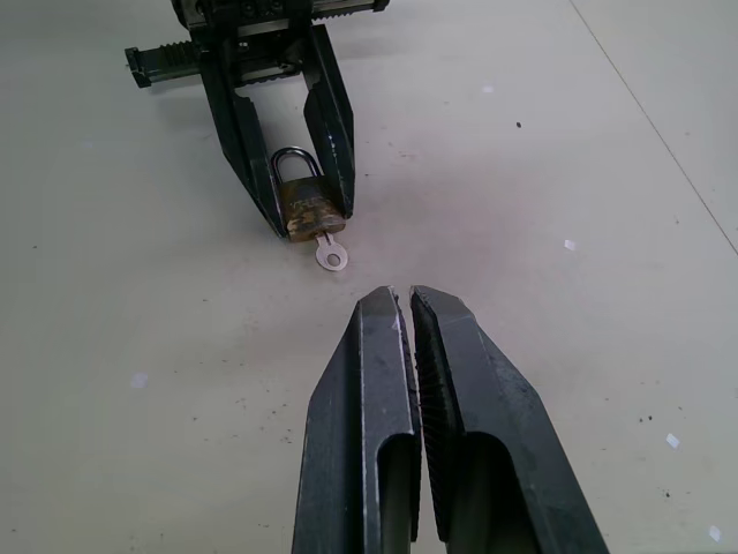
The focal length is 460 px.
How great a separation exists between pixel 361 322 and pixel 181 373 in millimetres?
106

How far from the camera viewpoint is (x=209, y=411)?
0.15 metres

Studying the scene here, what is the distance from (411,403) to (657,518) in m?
0.17

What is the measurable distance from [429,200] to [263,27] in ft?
0.32

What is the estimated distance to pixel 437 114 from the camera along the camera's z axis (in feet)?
0.76

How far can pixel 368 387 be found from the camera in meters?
0.07

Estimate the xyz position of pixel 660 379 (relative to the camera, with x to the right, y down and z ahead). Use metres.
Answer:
(0.131, 0.045, 0.199)

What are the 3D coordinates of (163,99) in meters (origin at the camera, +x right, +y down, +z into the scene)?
(-0.086, -0.076, 0.194)

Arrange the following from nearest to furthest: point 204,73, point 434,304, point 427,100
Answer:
point 434,304, point 204,73, point 427,100

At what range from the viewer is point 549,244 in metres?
0.22

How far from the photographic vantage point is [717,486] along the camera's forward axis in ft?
0.60

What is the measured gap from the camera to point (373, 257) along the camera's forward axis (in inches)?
7.58

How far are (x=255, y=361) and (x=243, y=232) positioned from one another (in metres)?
0.05

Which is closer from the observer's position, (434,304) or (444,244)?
(434,304)

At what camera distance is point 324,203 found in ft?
0.60

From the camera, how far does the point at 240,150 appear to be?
0.548 ft

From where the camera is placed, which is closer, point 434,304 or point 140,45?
point 434,304

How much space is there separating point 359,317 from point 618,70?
0.29 meters

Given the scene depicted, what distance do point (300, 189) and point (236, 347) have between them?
6.7 centimetres

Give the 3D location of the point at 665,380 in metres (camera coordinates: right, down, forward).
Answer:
(0.134, 0.046, 0.199)

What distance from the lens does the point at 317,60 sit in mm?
180

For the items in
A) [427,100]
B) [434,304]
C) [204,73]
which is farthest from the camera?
[427,100]

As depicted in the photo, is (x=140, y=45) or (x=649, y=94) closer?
(x=140, y=45)
